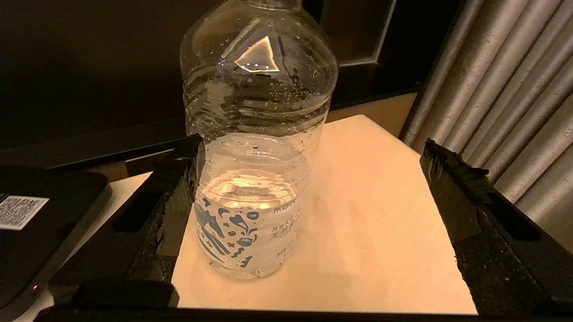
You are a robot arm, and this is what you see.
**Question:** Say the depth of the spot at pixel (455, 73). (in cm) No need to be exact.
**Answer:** 59 cm

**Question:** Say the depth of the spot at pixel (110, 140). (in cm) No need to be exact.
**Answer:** 32 cm

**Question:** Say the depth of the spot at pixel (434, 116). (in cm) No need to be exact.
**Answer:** 66 cm

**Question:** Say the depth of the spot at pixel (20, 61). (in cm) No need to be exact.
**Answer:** 34 cm

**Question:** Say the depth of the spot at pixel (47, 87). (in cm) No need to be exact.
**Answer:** 36 cm

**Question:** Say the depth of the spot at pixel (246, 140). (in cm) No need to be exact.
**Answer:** 12 cm

